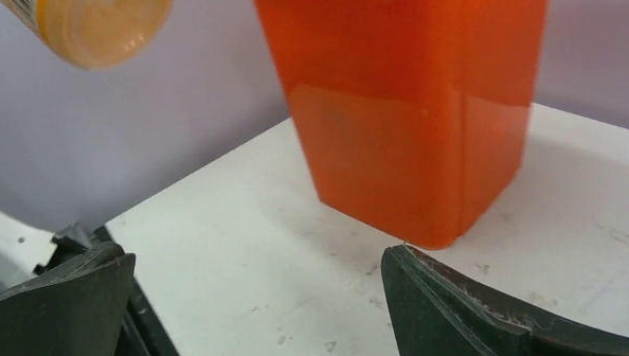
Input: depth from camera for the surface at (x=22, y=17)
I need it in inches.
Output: I'd estimate 6.7 inches.
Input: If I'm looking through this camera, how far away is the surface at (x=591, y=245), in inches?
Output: Maybe 22.5 inches.
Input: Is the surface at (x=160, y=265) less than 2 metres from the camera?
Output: Yep
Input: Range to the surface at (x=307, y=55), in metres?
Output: Its depth is about 0.528 metres.
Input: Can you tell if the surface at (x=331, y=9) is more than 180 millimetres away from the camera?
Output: Yep
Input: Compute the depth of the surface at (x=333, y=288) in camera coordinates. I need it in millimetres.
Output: I'd say 586 millimetres.
